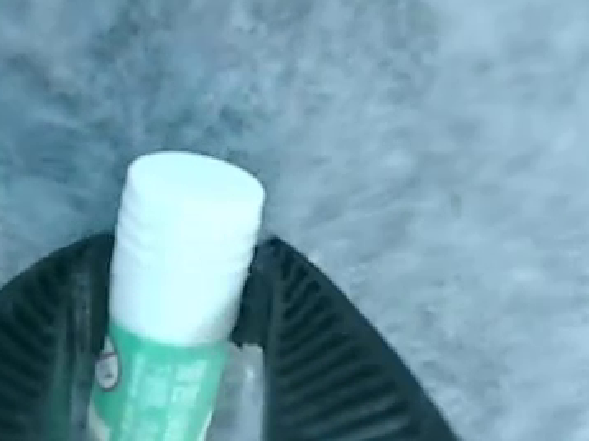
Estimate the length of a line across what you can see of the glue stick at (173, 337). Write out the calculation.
Physical span ≈ 1.9 cm
Edge pixels: (108, 327), (227, 346)
Span in the image = √((227 - 108)² + (346 - 327)²) = 121 px
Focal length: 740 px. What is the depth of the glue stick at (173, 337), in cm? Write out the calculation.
Depth = focal length · physical span / span in the image = 740 · 1.9 / 121 = 11.6 cm
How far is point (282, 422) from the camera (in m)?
0.088
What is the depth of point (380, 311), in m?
0.139
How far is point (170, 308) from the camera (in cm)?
11.0
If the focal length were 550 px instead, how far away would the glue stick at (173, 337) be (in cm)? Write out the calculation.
Depth = focal length · physical span / span in the image = 550 · 1.9 / 121 = 8.6 cm
